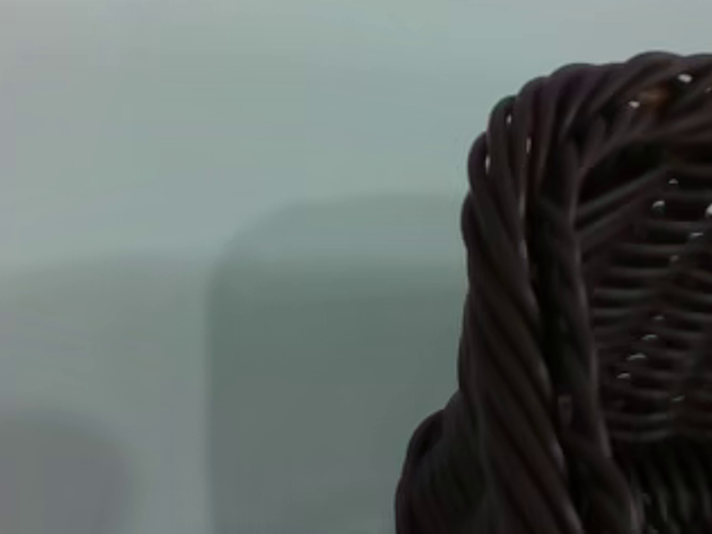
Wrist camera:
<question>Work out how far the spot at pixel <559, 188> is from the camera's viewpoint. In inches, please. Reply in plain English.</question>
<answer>In this image, the depth of the spot at pixel <559, 188> is roughly 8.7 inches.</answer>
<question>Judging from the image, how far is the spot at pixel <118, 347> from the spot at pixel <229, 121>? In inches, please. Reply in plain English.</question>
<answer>The distance separating the spot at pixel <118, 347> and the spot at pixel <229, 121> is roughly 2.8 inches.</answer>
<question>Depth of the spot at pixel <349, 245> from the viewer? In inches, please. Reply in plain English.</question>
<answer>From the lens, the spot at pixel <349, 245> is about 13.1 inches away.</answer>
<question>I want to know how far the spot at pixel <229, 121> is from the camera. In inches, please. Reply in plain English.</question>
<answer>The image puts the spot at pixel <229, 121> at a depth of 13.5 inches.</answer>
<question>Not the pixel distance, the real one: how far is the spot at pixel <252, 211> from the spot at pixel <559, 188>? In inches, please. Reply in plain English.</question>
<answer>Measured in 3D, the distance from the spot at pixel <252, 211> to the spot at pixel <559, 188> is 4.8 inches.</answer>
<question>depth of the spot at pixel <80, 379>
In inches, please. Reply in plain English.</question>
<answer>Judging by eye, the spot at pixel <80, 379> is 11.6 inches from the camera.</answer>
